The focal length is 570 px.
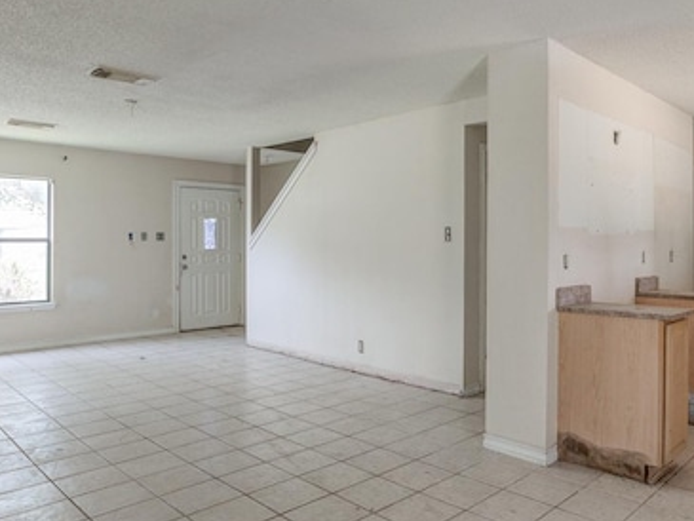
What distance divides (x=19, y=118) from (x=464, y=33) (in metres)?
4.94

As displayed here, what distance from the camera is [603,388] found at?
3116mm

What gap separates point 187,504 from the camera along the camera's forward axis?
3.09 metres

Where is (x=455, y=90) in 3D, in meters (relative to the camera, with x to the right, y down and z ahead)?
(0.89, -1.38, 4.46)

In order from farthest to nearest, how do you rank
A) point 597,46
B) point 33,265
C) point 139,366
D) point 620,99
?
point 33,265
point 139,366
point 620,99
point 597,46

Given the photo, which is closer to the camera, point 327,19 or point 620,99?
point 327,19

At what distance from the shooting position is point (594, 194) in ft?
12.0

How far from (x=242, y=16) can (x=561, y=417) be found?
2966 millimetres

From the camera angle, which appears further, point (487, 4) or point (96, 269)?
point (96, 269)

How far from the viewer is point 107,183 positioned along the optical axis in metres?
8.25

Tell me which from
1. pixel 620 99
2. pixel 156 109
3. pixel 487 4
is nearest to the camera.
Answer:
pixel 487 4

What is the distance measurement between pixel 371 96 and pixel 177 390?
3134 millimetres

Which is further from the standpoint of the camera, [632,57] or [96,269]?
[96,269]

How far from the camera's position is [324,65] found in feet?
13.1

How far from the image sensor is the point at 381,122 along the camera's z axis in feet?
18.4

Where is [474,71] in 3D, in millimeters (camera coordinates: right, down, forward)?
(920, -1353, 3909)

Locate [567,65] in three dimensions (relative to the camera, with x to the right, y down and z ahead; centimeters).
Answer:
(141, -124, 339)

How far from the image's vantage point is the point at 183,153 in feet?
27.4

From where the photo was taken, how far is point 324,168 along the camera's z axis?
6.39 metres

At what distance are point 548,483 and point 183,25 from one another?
3303 mm

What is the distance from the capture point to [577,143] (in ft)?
11.4

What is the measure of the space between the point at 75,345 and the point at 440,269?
5266 mm

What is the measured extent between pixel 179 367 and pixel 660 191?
5.14 metres
